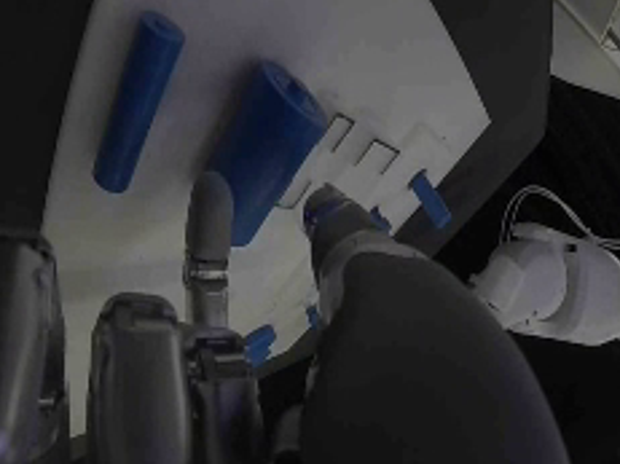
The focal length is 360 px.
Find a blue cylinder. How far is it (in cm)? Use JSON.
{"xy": [154, 46], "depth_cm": 8.7}
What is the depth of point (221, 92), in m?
0.132
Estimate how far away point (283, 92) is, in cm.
12.3
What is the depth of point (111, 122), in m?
0.102
